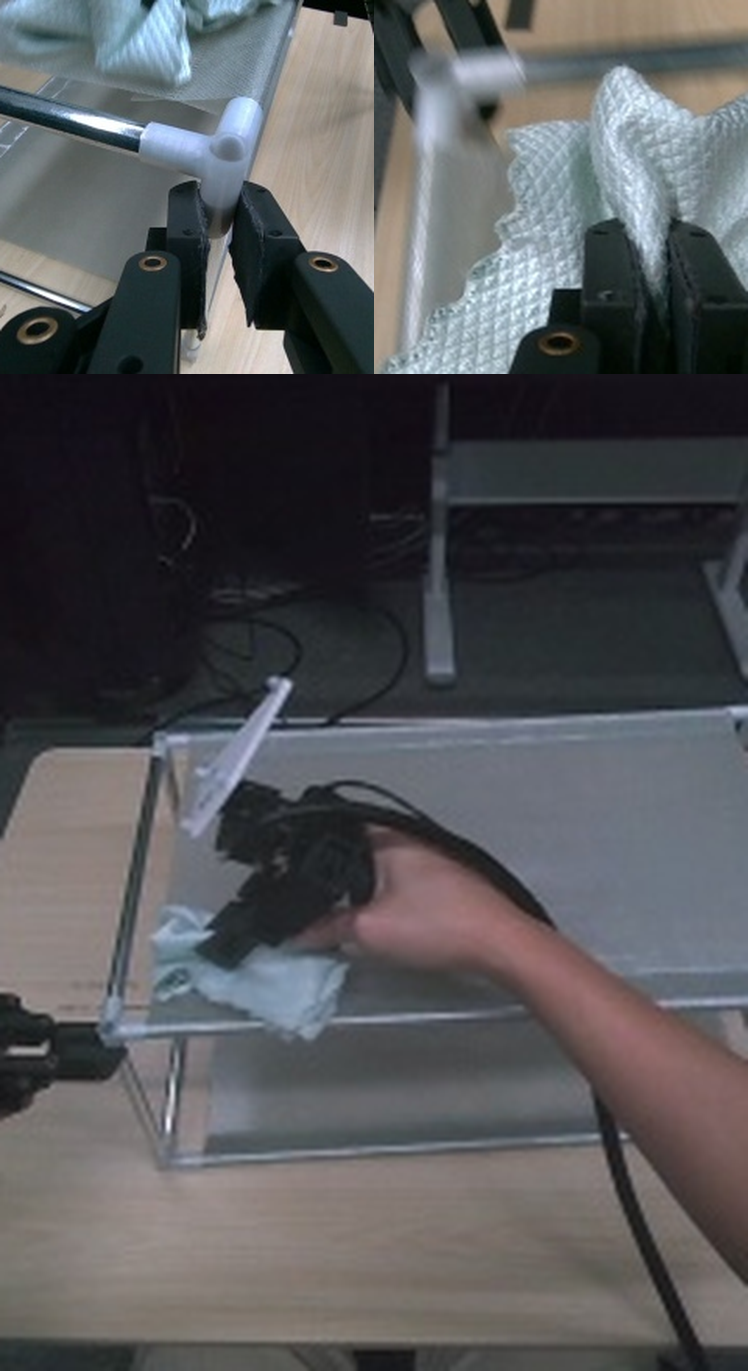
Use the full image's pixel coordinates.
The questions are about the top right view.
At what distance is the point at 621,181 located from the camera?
114 mm

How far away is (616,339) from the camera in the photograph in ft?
0.24

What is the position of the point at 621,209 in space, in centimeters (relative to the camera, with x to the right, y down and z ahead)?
(1.3, 0.5, 11.1)

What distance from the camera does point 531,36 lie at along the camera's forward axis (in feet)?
1.31

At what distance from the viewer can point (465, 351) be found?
0.317ft

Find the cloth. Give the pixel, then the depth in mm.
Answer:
(685, 162), 126 mm

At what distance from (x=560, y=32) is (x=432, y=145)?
280 millimetres

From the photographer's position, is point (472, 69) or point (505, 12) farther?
point (505, 12)

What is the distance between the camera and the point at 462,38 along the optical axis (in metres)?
0.16

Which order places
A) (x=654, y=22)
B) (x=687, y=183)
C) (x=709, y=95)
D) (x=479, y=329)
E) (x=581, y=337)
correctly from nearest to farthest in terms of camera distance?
(x=581, y=337) → (x=479, y=329) → (x=687, y=183) → (x=709, y=95) → (x=654, y=22)

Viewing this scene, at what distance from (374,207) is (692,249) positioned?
1.07 metres

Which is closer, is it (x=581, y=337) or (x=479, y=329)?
(x=581, y=337)

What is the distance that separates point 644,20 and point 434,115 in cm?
28.8

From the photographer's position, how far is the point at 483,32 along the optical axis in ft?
0.52

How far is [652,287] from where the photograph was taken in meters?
0.09

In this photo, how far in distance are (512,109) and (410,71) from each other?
0.740 feet

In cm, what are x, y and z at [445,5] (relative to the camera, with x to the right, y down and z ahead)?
(-3.3, -5.3, 15.6)

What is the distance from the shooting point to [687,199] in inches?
4.96
